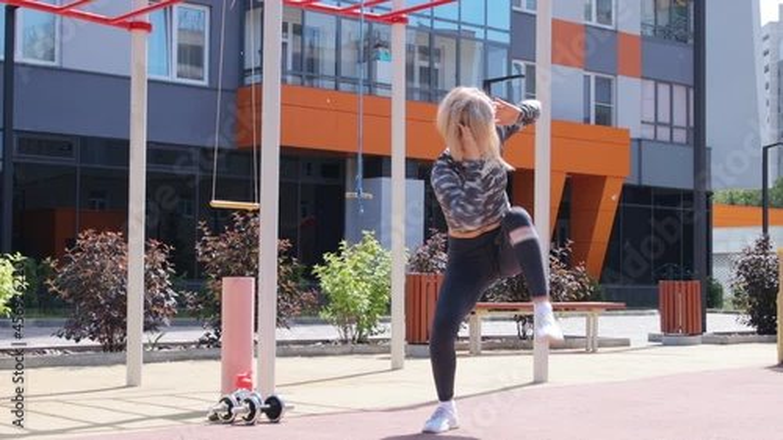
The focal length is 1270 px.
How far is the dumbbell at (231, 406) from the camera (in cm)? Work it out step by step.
Opposite edges: (208, 411), (249, 410)
Actual size ≈ 25.4 cm
Size in the image = √((249 − 208)² + (411 − 410)²) = 41 px
Distance from the camera = focal length × actual size / size in the image = 1270 × 25.4 / 41 = 786.8 cm
